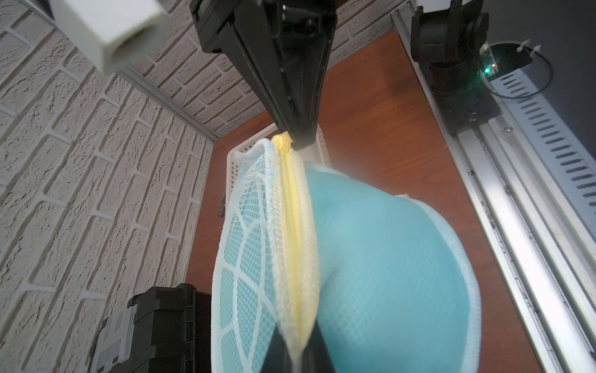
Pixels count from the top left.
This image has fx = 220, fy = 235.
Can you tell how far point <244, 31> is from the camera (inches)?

5.5 in.

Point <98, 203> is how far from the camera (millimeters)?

545 mm.

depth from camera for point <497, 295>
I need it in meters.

0.273 m.

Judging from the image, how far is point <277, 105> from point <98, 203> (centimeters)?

62.7 cm.

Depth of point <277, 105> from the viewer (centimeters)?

15.8 cm.

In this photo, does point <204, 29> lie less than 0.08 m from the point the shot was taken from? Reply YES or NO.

NO.

